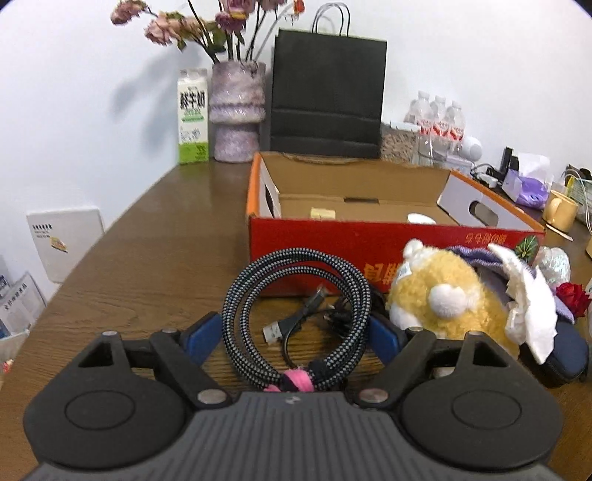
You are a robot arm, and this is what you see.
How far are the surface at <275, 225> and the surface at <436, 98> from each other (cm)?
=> about 75 cm
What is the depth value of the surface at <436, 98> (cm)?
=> about 64 cm
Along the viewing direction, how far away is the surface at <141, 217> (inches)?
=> about 14 in
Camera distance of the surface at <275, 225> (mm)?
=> about 178 mm
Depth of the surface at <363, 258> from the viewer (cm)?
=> about 20 cm
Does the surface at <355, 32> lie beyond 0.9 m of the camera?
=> no
